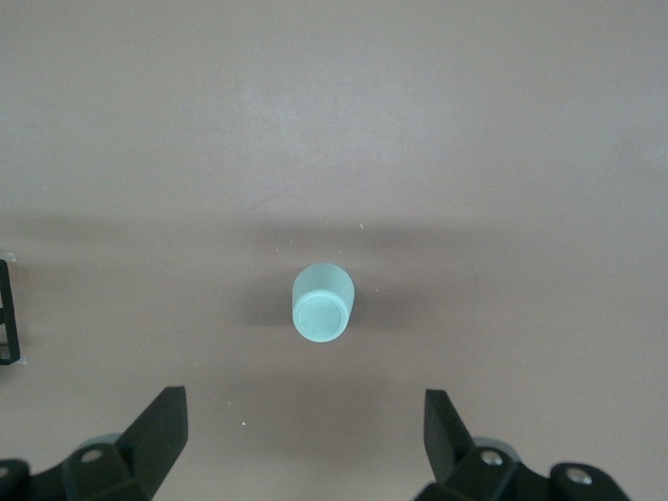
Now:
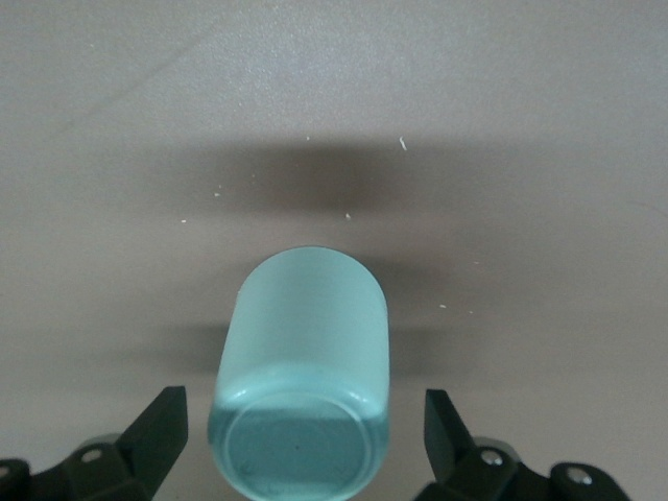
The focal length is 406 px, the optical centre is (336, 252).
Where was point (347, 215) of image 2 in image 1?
[339, 251]
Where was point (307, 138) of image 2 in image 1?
[326, 222]
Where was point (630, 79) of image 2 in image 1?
[443, 208]
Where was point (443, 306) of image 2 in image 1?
[377, 290]
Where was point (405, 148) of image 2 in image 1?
[362, 228]
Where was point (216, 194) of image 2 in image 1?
[290, 241]
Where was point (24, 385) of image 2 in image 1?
[198, 316]
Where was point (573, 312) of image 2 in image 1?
[431, 296]
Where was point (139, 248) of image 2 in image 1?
[258, 260]
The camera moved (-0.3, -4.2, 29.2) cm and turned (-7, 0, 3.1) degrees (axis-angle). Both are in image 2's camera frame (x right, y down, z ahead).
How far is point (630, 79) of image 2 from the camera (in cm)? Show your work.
Match in image 1: (443, 208)
Lens distortion: small
Corrected for the turn = (443, 208) rotated by (7, 0, -3.1) degrees = (441, 151)
Parallax in x = 441 − 630 = -189 px
Pixels from centre = 441 − 336 = 105 px
Depth = (focal length × move right − pixels from centre × move ahead) / parallax = (406 × (-0.3) − 105 × 29.2) / (-189) = (-121.8 − 3066) / (-189) = -3187.8 / (-189) = 16.9 cm
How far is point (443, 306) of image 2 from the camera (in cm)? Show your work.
Match in image 1: (377, 290)
Lens distortion: small
Corrected for the turn = (377, 290) rotated by (7, 0, -3.1) degrees = (378, 238)
Parallax in y = 238 − 306 = -68 px
Pixels from centre = 238 − 252 = -14 px
Depth = (focal length × move down − pixels from centre × move ahead) / parallax = (406 × (-4.2) − (-14) × 29.2) / (-68) = (-1705.2 − (-408.8)) / (-68) = -1296.4 / (-68) = 19.1 cm
